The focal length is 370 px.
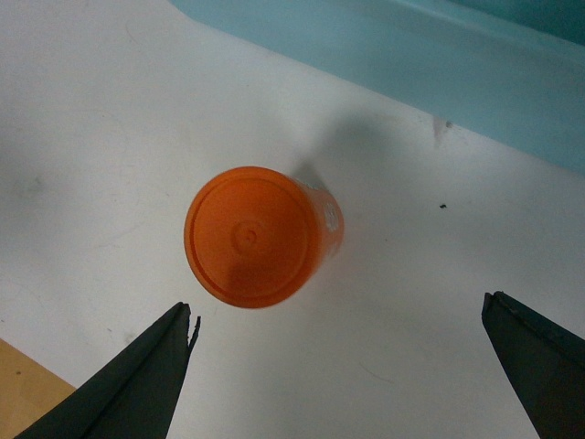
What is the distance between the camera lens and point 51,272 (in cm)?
23.0

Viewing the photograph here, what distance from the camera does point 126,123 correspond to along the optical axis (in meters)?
0.215

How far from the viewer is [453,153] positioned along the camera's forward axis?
0.177 metres

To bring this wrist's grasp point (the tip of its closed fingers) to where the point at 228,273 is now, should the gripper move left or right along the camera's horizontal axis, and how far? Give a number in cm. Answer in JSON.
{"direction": "left", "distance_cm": 2.9}

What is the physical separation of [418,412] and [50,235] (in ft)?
0.784

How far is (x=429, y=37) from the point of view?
3.77 inches

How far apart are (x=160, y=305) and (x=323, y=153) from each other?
0.128 metres

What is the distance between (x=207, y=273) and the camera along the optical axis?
4.64 inches

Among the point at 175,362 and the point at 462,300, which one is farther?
the point at 462,300

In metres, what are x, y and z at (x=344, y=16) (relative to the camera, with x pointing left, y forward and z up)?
(-0.015, 0.109, 0.062)

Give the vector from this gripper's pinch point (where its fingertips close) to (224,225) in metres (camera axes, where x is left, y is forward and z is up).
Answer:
(0.030, 0.016, 0.022)

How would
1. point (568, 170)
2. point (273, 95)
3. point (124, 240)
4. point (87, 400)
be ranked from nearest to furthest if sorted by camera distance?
point (87, 400) < point (568, 170) < point (273, 95) < point (124, 240)

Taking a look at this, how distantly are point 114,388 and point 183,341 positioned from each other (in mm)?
28

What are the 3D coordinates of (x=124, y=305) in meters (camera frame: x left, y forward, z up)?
(0.101, 0.218, -0.049)

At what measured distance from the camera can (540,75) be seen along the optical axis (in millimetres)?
88

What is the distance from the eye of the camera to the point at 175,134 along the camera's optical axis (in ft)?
0.684

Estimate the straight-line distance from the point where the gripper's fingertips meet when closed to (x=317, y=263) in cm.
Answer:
2.0

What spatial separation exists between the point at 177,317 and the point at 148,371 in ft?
0.055

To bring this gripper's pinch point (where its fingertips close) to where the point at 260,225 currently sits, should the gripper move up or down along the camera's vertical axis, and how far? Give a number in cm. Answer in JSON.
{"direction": "up", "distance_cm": 2.2}

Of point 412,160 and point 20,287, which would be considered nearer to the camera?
point 412,160

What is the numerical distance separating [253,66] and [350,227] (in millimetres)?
102

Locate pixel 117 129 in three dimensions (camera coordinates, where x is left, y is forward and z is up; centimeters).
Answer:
(10.5, 21.7, 5.7)

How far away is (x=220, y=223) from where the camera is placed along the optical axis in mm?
117

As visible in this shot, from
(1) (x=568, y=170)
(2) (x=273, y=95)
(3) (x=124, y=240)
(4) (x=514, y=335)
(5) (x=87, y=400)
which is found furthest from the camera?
(3) (x=124, y=240)

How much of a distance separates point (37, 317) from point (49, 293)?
20 millimetres

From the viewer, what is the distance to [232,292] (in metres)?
0.117

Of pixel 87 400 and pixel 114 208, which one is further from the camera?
pixel 114 208
